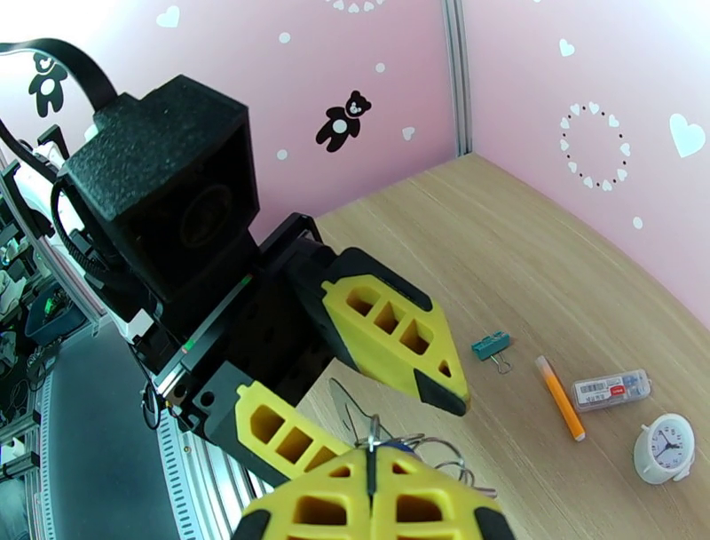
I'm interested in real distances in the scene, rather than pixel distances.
Euclidean the spot at 356,147–the spot at 240,123: 31.7 inches
Euclidean the spot at 555,262–the spot at 332,94: 22.1 inches
Euclidean the spot at 564,401–the spot at 232,197: 18.3 inches
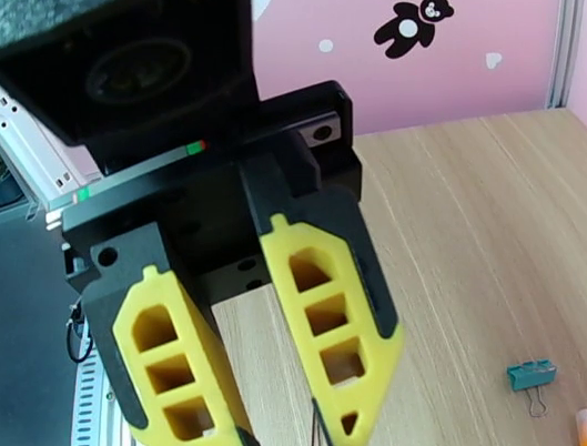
Euclidean the spot at 319,353–the spot at 132,176: 2.9 inches
Euclidean the spot at 519,209–the spot at 172,323: 23.5 inches
Euclidean the spot at 519,182–the spot at 157,111: 26.1 inches
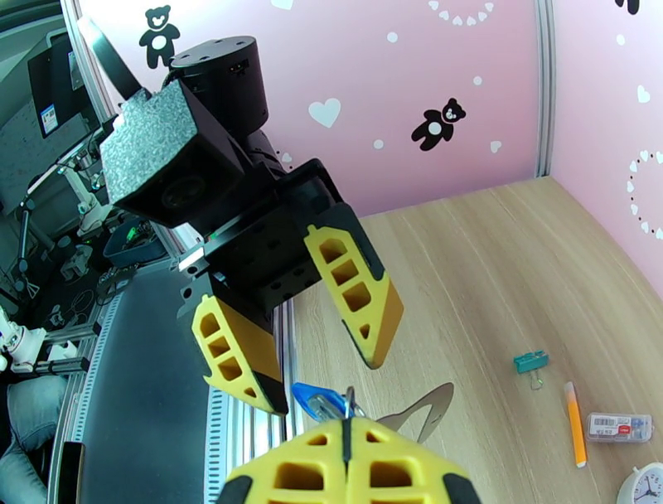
Euclidean the spot at 506,92–the spot at 496,432: 29.8 inches
Euclidean the spot at 137,156–the spot at 99,74: 29.1 inches
Euclidean the spot at 302,294–the spot at 200,31: 23.1 inches
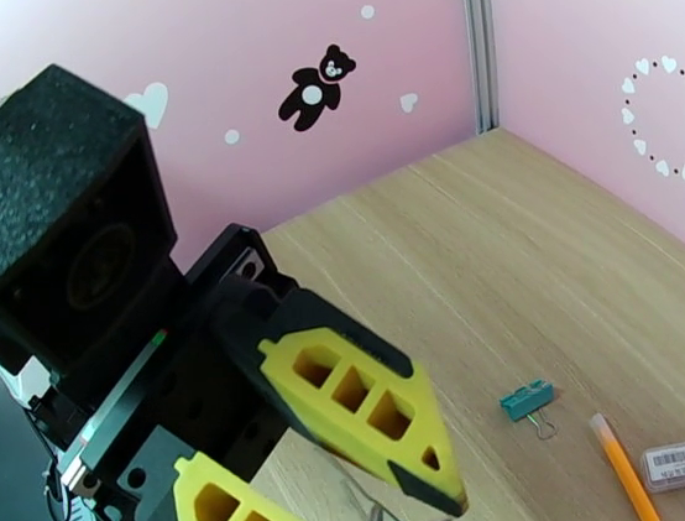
Euclidean the spot at 56,166–the spot at 672,230: 29.9 inches
Euclidean the spot at 607,381–the spot at 647,415: 2.3 inches
Euclidean the spot at 673,254–the spot at 43,67: 35.1 inches
